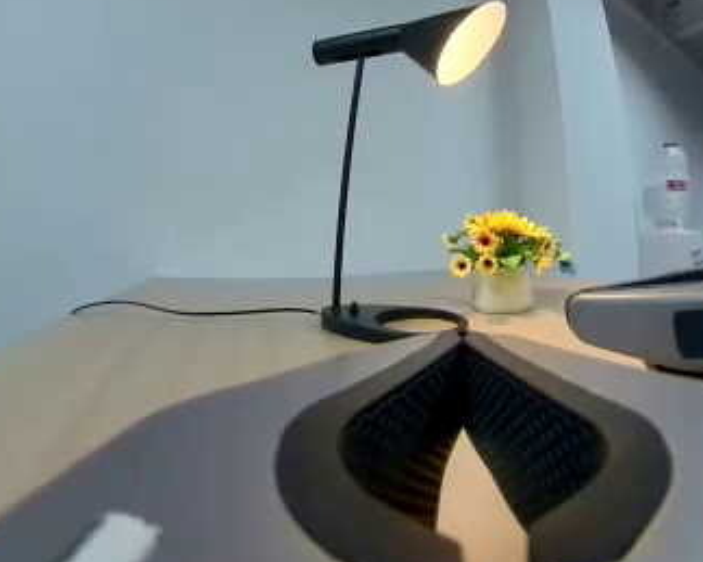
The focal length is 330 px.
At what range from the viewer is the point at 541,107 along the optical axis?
1087mm

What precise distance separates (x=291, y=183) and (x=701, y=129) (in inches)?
176.04

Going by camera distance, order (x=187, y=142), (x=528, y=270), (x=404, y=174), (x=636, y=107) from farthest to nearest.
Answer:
1. (x=636, y=107)
2. (x=404, y=174)
3. (x=187, y=142)
4. (x=528, y=270)

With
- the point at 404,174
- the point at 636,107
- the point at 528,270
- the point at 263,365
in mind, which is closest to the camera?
the point at 263,365

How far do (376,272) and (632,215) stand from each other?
4.052 feet

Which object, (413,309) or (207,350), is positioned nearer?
(207,350)

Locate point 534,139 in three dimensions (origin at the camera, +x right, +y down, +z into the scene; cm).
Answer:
(76.9, -57.8, 114.8)

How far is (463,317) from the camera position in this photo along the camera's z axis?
18.55 inches

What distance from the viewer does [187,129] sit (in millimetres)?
908

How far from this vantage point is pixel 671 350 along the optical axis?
94 millimetres

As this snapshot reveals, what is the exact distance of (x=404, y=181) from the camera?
1085 mm

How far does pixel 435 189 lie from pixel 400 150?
0.19m

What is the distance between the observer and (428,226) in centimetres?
112.8

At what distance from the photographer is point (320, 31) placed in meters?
0.95

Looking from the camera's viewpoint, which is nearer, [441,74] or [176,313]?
[441,74]

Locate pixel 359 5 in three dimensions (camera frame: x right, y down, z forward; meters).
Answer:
(-0.041, -1.011, 0.965)

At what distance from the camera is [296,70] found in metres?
0.95

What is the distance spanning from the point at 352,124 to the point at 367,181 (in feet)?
1.93

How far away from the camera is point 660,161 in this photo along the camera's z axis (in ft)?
3.84

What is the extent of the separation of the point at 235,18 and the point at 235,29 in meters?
0.04

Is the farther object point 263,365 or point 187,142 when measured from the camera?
point 187,142

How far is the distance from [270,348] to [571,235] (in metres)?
1.13

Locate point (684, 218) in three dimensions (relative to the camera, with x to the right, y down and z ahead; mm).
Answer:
(1725, -199, 1144)
